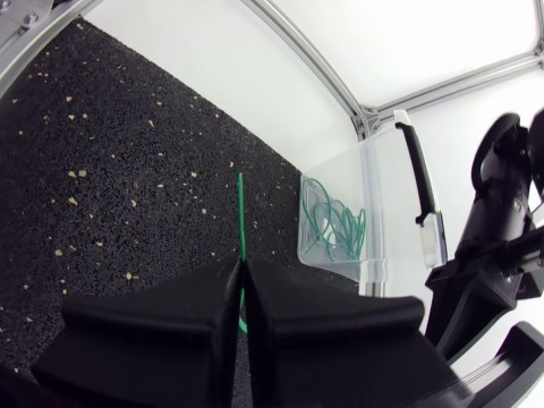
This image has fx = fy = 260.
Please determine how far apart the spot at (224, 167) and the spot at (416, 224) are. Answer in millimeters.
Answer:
205 millimeters.
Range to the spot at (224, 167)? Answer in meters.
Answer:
0.270 meters.
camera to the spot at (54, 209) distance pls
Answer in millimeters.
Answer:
132 millimeters.
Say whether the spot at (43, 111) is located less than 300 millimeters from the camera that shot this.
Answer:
Yep.
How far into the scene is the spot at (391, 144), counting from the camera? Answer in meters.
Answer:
0.271 meters.
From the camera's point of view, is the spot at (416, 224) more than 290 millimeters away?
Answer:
Nope.
